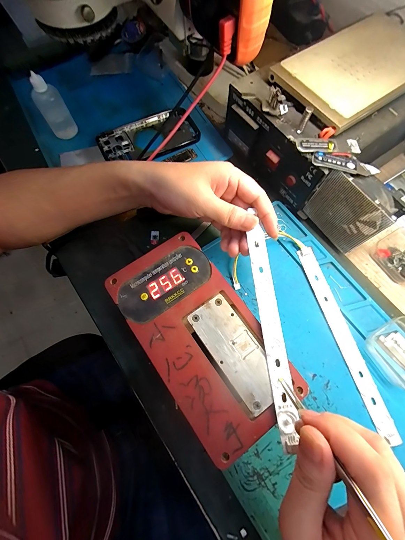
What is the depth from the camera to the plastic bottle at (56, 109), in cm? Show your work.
Edge pixels: (30, 71), (71, 138)
True span across the view ~ 11.0 cm
Apparent span = sqrt((71 - 30)**2 + (138 - 71)**2) = 79 px
Focal length ~ 240 px
Depth = focal length * true span / apparent span = 240 * 11.0 / 79 = 33.4 cm
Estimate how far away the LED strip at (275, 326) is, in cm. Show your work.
Edge pixels: (253, 230), (293, 452)
True span across the view ~ 20.4 cm
Apparent span = sqrt((293 - 253)**2 + (452 - 230)**2) = 226 px
Depth = focal length * true span / apparent span = 240 * 20.4 / 226 = 21.7 cm
